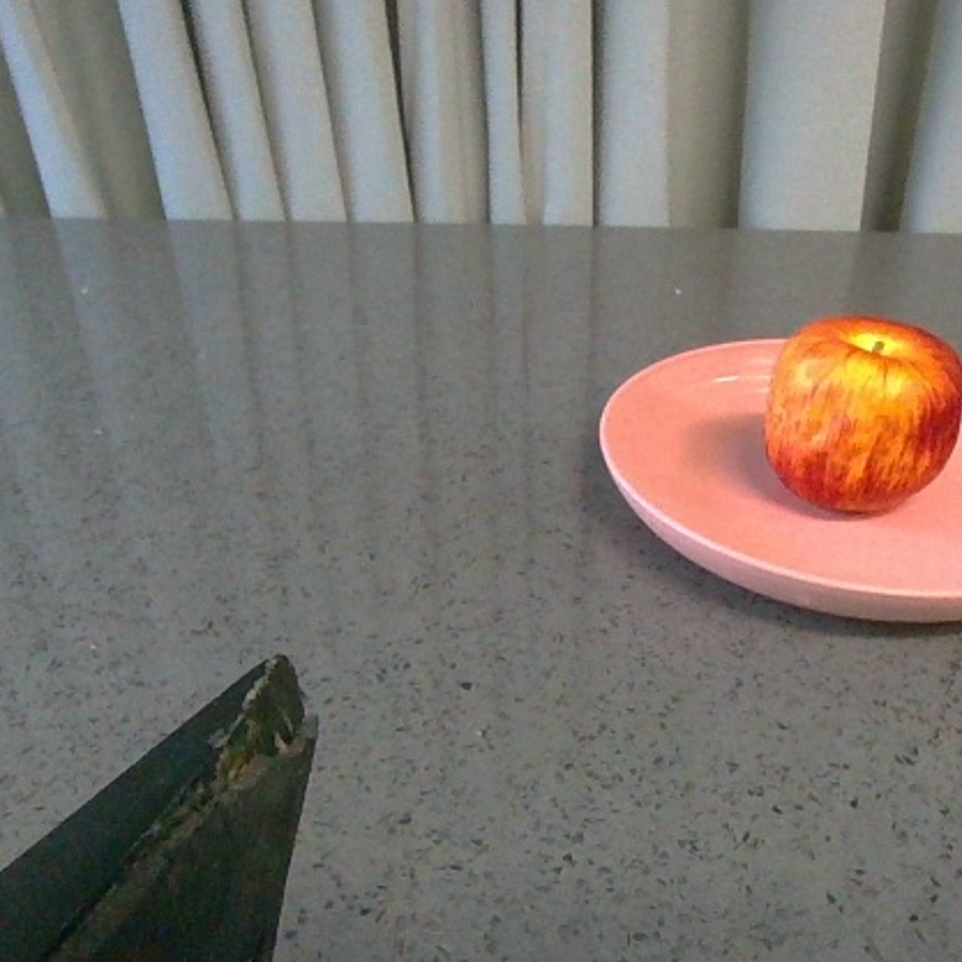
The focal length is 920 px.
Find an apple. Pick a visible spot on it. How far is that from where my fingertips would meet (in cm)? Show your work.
Where the fingertips would meet: at (670, 669), depth ≈ 10.2 cm
Apple: at (863, 404), depth ≈ 30.7 cm
Ahead = object depth − fingertip depth = 30.7 − 10.2 = 20.5 cm
Right of the fingertips ≈ 8.3 cm
Down from the fingertips ≈ -4.5 cm
Straight-line distance = √(ahead² + right² + down²) = √(20.5² + 8.3² + (-4.5)²) = 22.6 cm
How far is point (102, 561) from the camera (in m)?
0.319
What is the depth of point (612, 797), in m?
0.231
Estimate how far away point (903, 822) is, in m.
0.226
